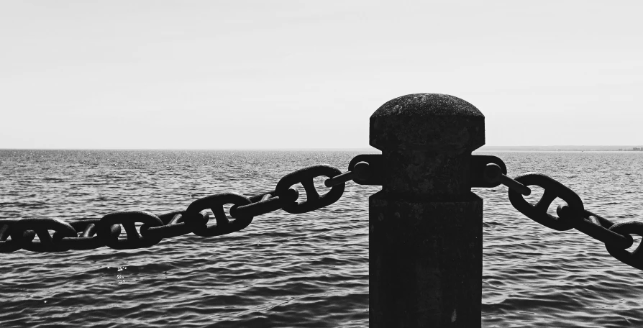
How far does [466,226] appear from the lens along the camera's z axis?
1570mm

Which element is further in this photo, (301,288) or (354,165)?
(301,288)

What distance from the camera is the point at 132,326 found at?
6234 millimetres

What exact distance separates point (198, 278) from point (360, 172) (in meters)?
7.29

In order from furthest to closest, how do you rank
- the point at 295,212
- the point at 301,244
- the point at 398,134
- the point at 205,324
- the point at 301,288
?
1. the point at 301,244
2. the point at 301,288
3. the point at 205,324
4. the point at 295,212
5. the point at 398,134

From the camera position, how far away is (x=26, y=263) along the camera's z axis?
945cm

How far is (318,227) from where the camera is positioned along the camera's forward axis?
13930 mm

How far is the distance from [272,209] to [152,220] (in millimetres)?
530

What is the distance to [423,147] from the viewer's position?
5.03ft

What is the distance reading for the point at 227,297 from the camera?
7.34 m

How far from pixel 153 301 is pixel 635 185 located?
34.5 meters

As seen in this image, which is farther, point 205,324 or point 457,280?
point 205,324

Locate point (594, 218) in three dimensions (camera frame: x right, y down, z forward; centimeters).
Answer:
(104, 21, 190)

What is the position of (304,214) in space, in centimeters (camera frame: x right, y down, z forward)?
(-57, 170, 1680)

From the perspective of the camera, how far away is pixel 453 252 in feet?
5.13

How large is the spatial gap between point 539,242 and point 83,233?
37.6 ft

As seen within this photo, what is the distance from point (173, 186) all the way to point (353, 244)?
2161cm

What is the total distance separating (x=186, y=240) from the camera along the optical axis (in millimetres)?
11688

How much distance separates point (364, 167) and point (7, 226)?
5.49 ft

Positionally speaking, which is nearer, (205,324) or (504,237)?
(205,324)

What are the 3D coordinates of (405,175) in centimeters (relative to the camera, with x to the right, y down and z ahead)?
(26, 4, 156)

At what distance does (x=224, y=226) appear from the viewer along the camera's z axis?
2.11 m

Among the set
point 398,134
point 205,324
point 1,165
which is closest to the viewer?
point 398,134
